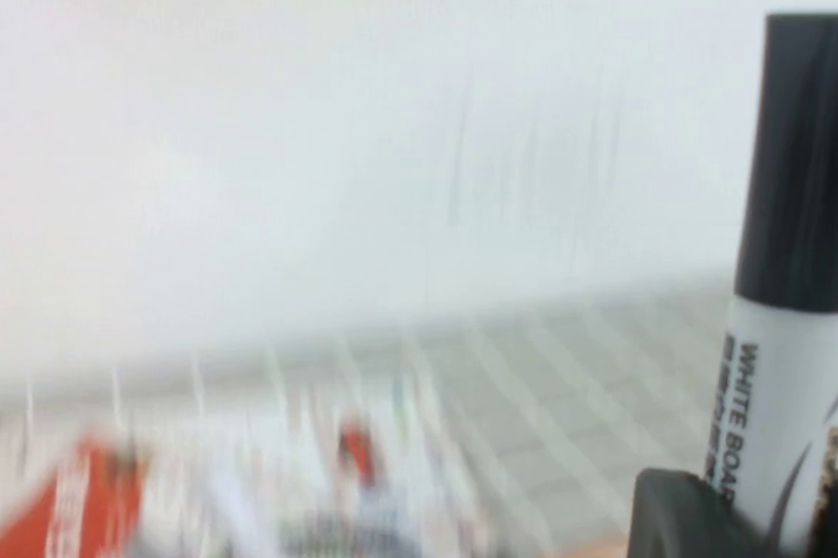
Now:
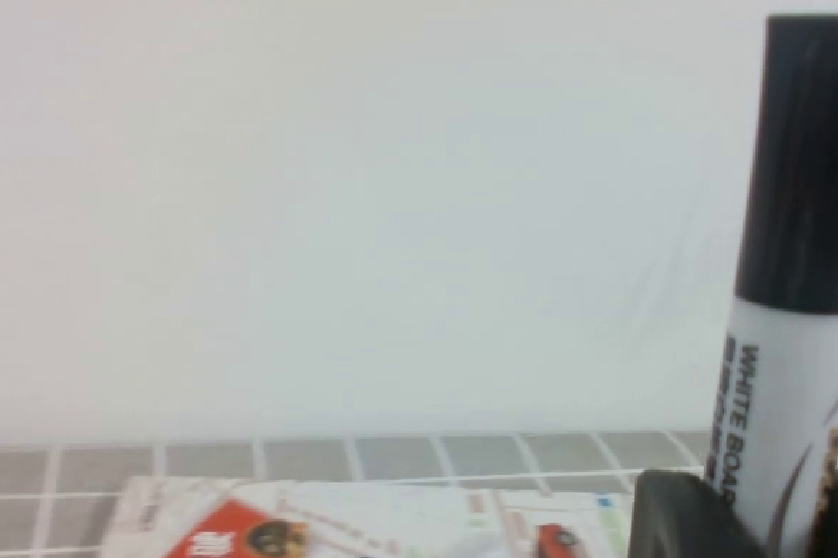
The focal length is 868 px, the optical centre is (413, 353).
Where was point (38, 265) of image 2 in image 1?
out of view
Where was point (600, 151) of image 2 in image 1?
[371, 105]
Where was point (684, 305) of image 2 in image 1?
[466, 222]
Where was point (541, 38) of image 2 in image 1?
[302, 17]
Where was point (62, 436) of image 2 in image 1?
out of view
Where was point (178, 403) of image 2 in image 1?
[42, 353]
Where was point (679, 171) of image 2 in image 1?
[441, 114]
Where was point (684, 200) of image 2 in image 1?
[450, 137]
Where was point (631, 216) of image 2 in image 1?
[408, 155]
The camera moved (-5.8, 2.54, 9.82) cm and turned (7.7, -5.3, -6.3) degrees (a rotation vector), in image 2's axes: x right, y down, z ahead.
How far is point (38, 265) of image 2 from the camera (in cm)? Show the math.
Match in image 1: out of view, so can't triangulate
Depth ≈ 41.7 cm
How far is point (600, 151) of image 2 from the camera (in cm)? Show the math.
Match in image 1: (371, 105)
Lens distortion: small
Without the rotation = (371, 105) rotated by (-7.7, 5.3, 6.3) degrees = (472, 228)
Parallax in x = 472 − 600 = -128 px
Pixels from centre = 472 − 413 = 59 px
Depth = (focal length × move right − pixels from centre × move ahead) ÷ parallax = (868 × (-5.8) − 59 × 9.82) ÷ (-128) = (-5034.4 − 579.38) ÷ (-128) = -5613.78 ÷ (-128) = 43.9 cm
